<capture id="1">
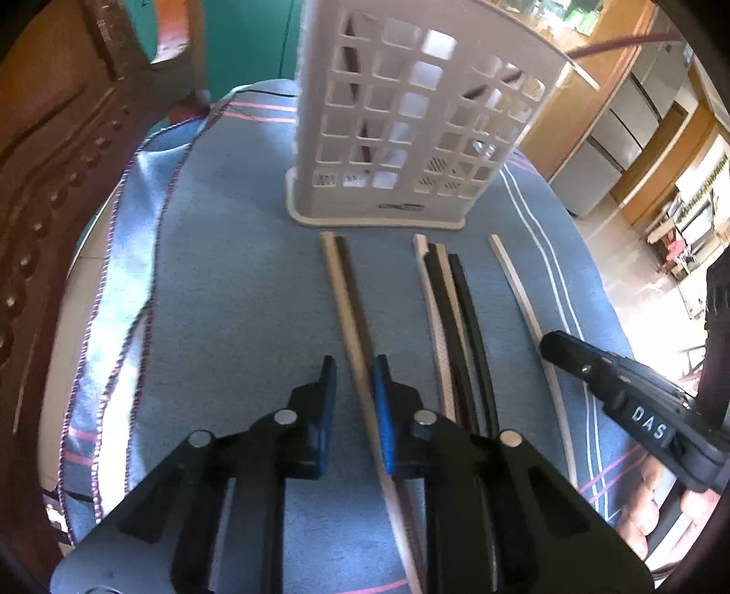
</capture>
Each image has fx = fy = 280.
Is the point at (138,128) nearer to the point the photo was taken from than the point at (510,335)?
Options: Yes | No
Yes
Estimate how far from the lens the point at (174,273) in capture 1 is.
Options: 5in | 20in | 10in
5in
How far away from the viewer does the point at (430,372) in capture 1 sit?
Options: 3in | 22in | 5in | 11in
5in
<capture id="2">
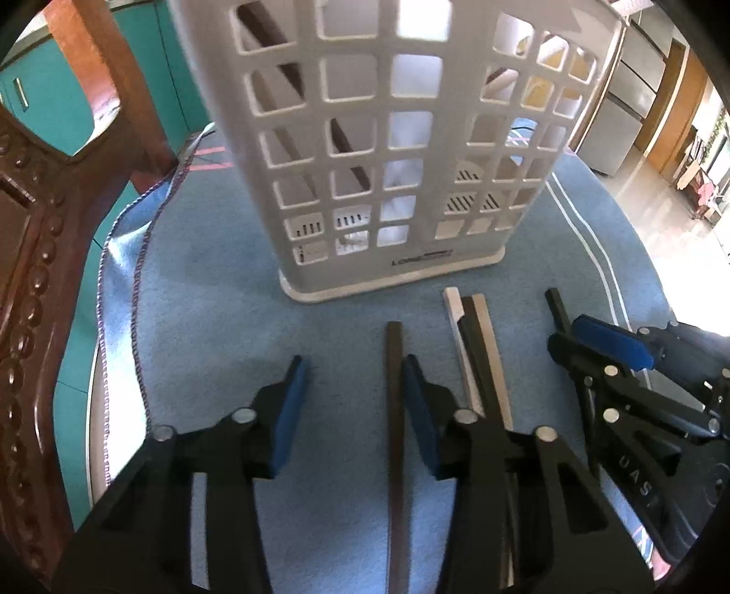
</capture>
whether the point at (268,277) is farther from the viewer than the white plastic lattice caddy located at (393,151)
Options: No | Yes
Yes
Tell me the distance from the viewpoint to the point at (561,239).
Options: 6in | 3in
6in
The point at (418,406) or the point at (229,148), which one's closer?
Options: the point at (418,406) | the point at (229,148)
the point at (229,148)
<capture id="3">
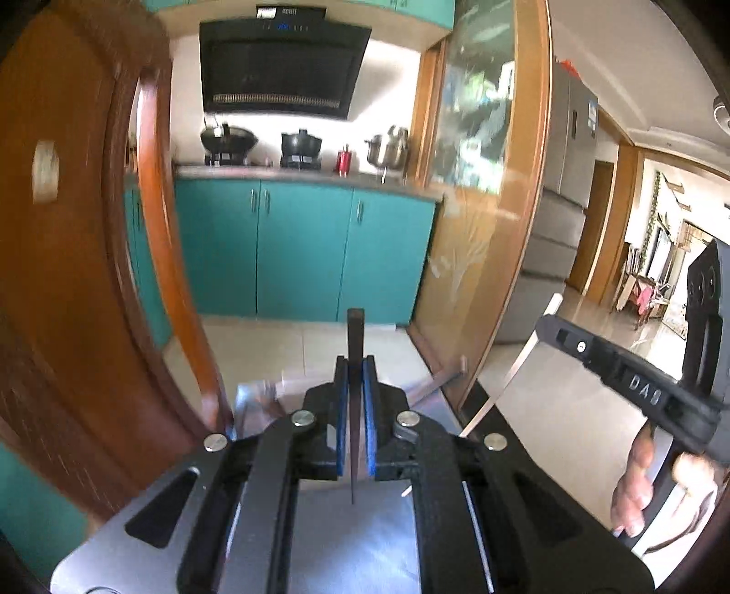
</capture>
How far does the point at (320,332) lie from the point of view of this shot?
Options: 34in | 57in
57in
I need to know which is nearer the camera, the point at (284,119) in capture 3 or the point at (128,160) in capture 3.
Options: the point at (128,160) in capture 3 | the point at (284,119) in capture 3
the point at (128,160) in capture 3
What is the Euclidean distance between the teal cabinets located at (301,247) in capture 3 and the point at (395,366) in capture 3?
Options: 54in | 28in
28in
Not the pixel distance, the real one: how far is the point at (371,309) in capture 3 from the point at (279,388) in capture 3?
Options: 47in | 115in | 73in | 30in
47in
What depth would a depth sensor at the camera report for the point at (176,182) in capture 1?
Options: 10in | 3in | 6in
6in
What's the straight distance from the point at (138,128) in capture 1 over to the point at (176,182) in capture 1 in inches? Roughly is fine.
2in
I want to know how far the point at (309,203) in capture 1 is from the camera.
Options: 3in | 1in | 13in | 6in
6in
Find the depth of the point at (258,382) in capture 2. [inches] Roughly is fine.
4in
